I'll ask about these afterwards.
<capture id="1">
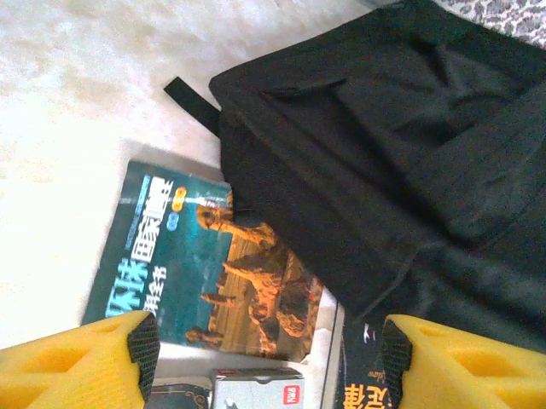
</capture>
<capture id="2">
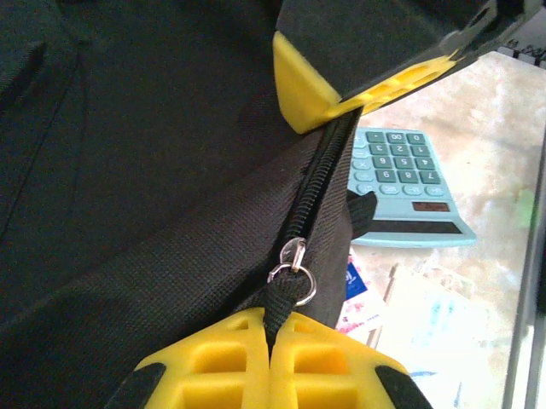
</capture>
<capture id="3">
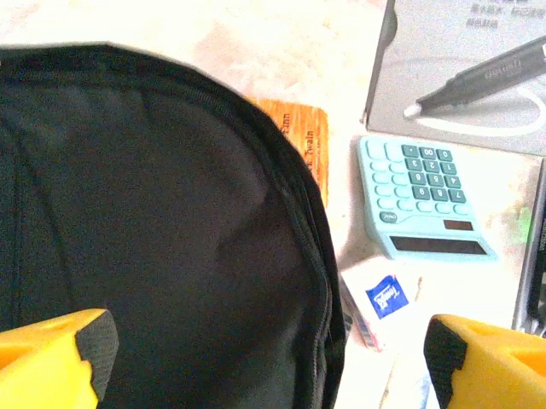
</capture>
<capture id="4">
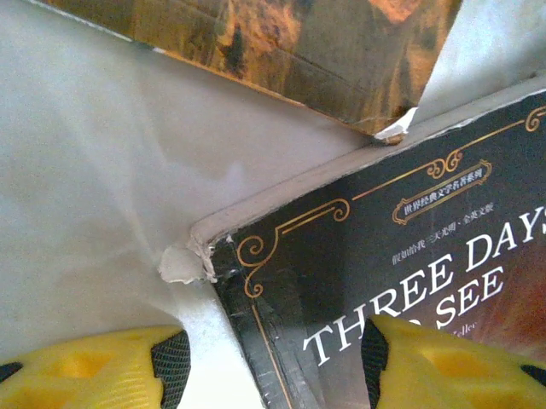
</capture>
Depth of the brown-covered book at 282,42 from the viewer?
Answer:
Close to 6.7 centimeters.
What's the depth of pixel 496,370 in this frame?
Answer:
Looks like 6.2 centimeters.
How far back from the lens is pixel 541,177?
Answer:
11.6 centimeters or so.
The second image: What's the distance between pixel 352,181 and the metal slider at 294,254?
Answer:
Best guess: 23.1 centimeters.
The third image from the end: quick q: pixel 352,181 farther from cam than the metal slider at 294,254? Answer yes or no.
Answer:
yes
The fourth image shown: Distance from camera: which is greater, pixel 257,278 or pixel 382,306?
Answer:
It's pixel 382,306.
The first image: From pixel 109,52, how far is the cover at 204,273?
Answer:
Roughly 24.1 centimeters in a straight line.
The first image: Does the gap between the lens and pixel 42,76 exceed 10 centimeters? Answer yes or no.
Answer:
yes
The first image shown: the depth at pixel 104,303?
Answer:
That's 29.1 centimeters.
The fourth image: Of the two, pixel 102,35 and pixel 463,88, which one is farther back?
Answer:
I think pixel 463,88.
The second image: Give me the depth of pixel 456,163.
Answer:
That's 35.4 centimeters.
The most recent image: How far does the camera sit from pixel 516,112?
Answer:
It's about 10.0 centimeters away.
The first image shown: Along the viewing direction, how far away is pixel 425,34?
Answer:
Around 34.5 centimeters.
